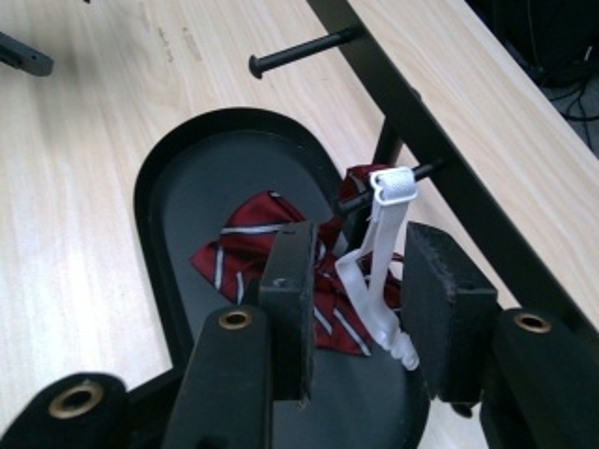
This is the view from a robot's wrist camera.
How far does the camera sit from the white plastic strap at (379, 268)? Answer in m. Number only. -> 0.166
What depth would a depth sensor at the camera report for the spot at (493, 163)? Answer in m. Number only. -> 0.366
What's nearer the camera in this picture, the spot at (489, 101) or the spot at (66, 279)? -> spot at (66, 279)
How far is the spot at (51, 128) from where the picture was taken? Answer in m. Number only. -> 0.367
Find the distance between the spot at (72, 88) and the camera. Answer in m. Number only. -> 0.387
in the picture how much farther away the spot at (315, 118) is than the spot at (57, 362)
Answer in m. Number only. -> 0.097
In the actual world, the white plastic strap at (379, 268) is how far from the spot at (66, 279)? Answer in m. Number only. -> 0.249
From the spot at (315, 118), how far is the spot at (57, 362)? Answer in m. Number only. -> 0.280
